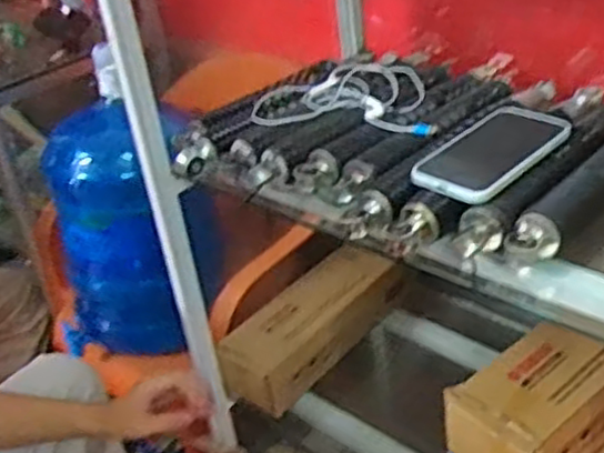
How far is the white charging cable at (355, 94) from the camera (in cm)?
90.7
